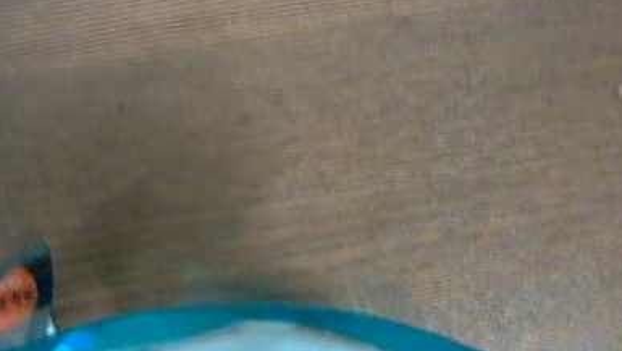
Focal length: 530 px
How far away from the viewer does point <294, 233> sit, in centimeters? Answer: 19.6 centimeters.
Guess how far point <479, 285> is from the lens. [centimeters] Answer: 19.6 centimeters.
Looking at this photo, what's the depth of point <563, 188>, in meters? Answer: 0.209 meters.
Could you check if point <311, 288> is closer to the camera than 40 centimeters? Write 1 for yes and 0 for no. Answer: 1
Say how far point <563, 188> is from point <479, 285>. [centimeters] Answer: 5.2 centimeters.
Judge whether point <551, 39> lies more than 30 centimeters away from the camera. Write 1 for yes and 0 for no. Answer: 0
